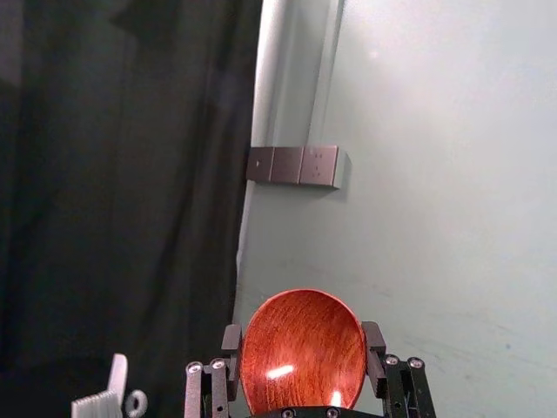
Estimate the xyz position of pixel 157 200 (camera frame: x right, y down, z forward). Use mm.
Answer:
(-284, -22, 804)

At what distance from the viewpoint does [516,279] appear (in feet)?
1.798

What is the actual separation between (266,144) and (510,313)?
63.6cm

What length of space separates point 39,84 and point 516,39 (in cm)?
85.1

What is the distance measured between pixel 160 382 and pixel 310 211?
579 millimetres

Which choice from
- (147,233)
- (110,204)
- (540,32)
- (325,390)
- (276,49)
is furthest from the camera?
(276,49)

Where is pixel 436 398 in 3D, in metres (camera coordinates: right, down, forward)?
(0.281, 0.334, 0.602)

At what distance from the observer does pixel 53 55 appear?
643 mm

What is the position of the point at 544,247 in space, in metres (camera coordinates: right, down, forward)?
(0.416, 0.059, 0.530)

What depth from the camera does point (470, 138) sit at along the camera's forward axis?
23.83 inches

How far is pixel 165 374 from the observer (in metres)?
0.868

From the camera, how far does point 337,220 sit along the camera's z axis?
0.762m

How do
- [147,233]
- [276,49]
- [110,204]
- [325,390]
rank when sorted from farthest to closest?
[276,49] > [147,233] > [110,204] > [325,390]

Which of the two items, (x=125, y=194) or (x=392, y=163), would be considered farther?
(x=125, y=194)

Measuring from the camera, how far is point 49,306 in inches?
27.96

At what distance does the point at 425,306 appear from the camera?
63.0cm

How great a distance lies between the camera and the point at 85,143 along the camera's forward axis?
0.701 m

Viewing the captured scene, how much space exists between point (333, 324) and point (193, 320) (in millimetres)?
804

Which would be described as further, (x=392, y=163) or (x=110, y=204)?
(x=110, y=204)

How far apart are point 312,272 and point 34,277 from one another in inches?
22.87

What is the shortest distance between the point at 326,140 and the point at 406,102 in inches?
7.52

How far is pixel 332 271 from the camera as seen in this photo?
758 mm

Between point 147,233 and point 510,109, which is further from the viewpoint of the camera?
point 147,233
